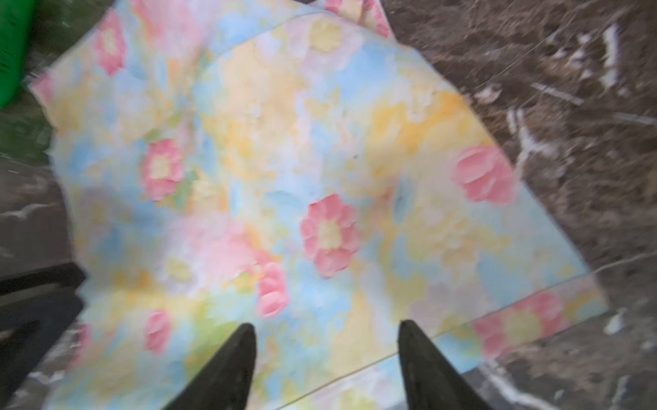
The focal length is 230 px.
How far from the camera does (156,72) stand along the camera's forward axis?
0.203 meters

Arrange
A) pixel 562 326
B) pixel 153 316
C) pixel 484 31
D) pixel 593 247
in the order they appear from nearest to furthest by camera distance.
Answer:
pixel 562 326, pixel 593 247, pixel 484 31, pixel 153 316

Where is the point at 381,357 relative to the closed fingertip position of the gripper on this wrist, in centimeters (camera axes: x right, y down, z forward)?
(3.2, 3.5, 4.1)

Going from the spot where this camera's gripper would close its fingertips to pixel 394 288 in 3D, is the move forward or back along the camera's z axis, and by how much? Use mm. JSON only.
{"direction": "forward", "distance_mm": 50}

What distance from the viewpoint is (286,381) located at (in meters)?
0.145

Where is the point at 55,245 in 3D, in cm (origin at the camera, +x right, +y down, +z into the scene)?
(-29.1, 4.2, 24.6)

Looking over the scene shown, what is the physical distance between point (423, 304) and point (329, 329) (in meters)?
0.061

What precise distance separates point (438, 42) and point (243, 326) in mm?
214

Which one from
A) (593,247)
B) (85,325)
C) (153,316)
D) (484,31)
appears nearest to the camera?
(593,247)

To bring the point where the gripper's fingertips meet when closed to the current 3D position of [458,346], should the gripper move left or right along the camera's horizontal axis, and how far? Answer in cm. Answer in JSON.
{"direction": "right", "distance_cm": 7.0}

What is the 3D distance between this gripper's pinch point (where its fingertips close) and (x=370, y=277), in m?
0.065

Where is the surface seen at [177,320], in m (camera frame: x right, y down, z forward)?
(-0.122, 0.089, 0.187)

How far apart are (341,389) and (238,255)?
111 millimetres

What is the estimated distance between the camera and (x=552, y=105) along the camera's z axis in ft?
0.493

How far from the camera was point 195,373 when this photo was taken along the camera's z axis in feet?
0.571

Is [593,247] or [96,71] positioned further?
[96,71]

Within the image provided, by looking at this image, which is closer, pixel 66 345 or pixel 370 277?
pixel 370 277

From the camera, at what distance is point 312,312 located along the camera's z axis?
0.159m

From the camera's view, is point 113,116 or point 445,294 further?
point 113,116

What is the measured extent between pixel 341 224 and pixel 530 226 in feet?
0.350

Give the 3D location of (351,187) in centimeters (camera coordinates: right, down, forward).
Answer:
(1.7, -1.1, 15.8)

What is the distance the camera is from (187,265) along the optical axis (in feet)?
0.625

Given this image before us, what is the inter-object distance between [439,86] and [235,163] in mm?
145

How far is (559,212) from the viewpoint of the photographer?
0.144 meters

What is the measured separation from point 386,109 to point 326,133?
0.042 m

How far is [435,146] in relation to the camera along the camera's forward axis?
0.453ft

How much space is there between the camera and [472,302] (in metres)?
0.126
